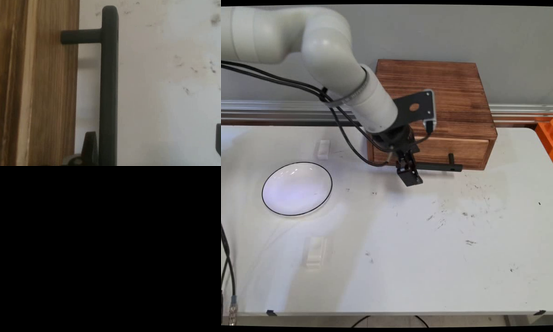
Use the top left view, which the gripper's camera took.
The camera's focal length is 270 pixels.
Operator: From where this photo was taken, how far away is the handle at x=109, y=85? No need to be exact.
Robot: 10 inches
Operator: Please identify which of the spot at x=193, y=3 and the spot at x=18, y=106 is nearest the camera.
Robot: the spot at x=18, y=106
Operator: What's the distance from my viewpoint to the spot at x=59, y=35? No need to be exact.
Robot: 10 inches
